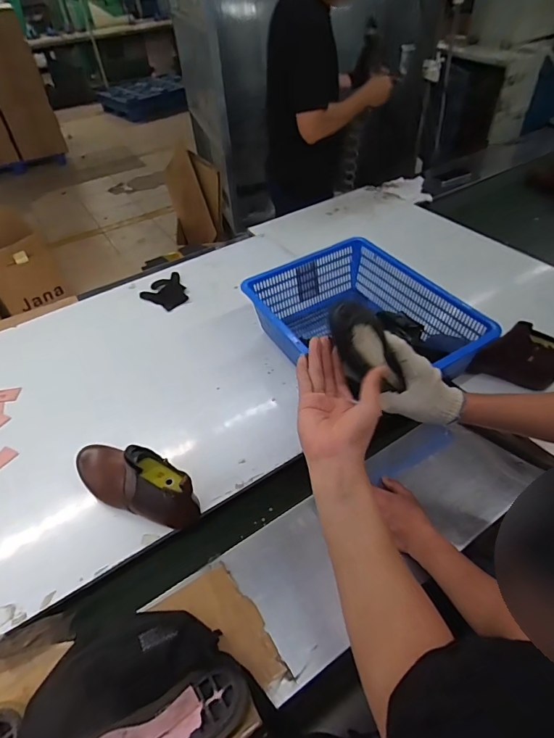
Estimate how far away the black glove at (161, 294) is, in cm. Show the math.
Opposite edges: (140, 298), (180, 278)
Physical span ≈ 13.5 cm
Span in pixels = √((180 − 140)² + (298 − 278)²) = 45 px
Focal length ≈ 410 px
Distance = focal length × physical span ÷ span in pixels = 410 × 13.5 ÷ 45 = 123.0 cm
